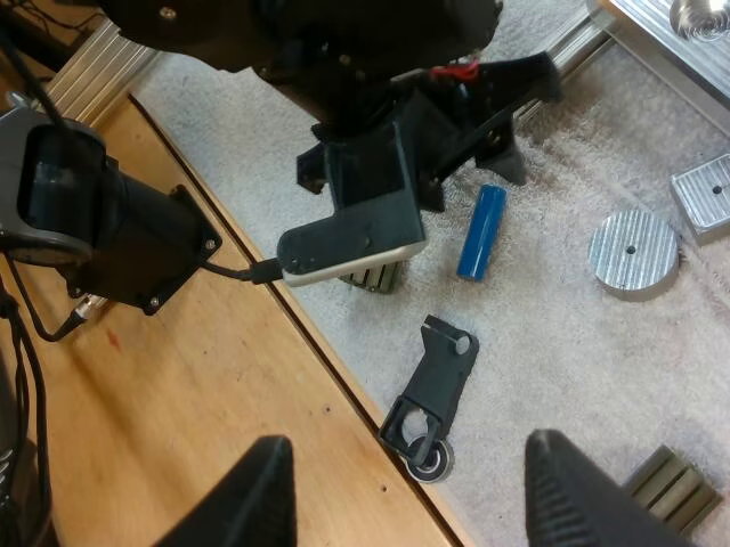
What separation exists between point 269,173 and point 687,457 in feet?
1.226

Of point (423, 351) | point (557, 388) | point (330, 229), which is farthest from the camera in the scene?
point (423, 351)

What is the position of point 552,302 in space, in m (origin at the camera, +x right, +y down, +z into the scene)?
(0.116, 0.012, 0.450)

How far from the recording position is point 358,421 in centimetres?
48.9

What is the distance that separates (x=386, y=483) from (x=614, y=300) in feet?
0.628

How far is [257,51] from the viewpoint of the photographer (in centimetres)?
27.7

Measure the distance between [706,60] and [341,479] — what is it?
0.345 meters

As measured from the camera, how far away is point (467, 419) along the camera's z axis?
1.495 ft

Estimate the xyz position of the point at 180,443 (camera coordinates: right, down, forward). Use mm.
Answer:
(-152, 126, 551)

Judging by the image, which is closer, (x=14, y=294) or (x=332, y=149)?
(x=332, y=149)

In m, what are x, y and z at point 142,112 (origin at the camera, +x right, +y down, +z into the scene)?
(-0.222, -0.165, 0.670)

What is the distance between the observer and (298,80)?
0.303 metres

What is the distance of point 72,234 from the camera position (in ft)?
1.562

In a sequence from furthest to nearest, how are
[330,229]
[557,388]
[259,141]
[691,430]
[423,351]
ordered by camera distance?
1. [259,141]
2. [423,351]
3. [557,388]
4. [691,430]
5. [330,229]

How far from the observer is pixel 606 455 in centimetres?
41.4

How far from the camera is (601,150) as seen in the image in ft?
1.511

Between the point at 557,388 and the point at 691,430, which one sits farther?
the point at 557,388

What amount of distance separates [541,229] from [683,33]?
14.1 centimetres

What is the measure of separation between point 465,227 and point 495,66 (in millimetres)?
150

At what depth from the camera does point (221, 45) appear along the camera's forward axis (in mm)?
267

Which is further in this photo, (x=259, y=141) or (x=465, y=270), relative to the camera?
(x=259, y=141)

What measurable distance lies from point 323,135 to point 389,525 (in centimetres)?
26.1

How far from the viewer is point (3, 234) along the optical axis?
0.438 metres
